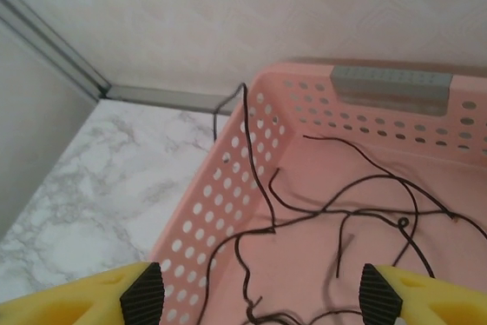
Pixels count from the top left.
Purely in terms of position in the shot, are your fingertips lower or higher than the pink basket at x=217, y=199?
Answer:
Lower
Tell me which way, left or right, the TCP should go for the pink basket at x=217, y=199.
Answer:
Left
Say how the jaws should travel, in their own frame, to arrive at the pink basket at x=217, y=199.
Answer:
35 mm to the left, 80 mm down, 155 mm forward
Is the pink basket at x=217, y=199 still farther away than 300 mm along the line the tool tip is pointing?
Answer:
No
